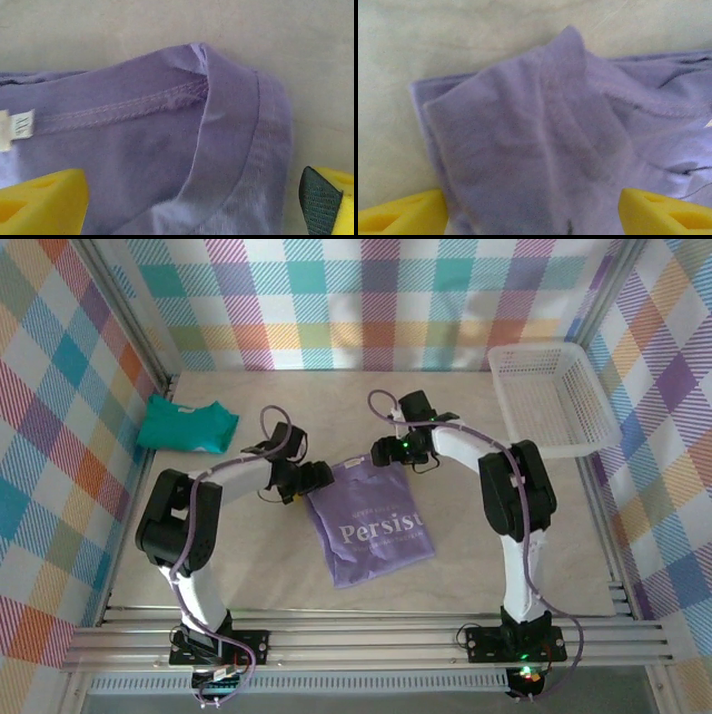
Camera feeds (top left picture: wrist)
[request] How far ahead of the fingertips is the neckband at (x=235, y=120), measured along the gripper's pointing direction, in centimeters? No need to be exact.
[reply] 1
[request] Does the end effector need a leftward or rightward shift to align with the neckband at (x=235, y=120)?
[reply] right
